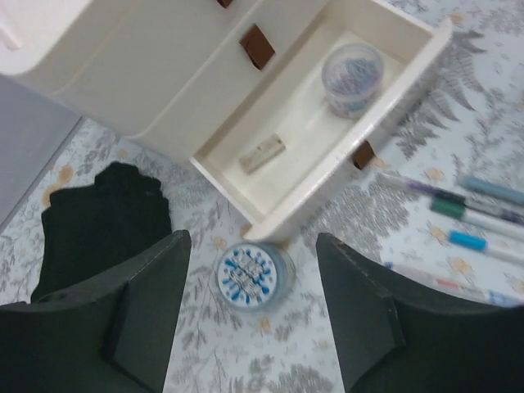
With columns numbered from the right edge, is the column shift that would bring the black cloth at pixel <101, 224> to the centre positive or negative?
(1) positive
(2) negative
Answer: (2) negative
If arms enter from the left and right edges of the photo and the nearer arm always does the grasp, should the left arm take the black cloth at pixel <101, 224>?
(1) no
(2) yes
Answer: (2) yes
